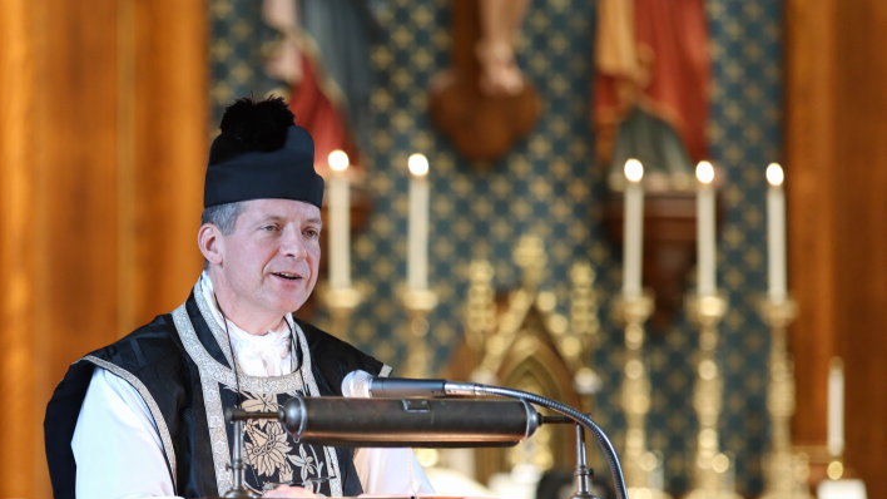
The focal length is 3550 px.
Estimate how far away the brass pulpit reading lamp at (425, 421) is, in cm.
491.0
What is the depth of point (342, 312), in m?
15.77
